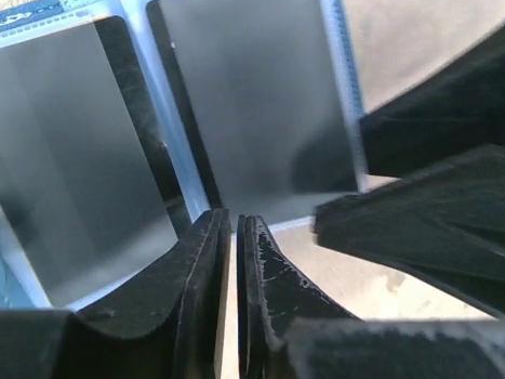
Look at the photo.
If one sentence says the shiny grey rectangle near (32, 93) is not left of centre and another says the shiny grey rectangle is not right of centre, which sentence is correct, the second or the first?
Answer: the second
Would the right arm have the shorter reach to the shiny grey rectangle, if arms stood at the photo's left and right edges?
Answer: no
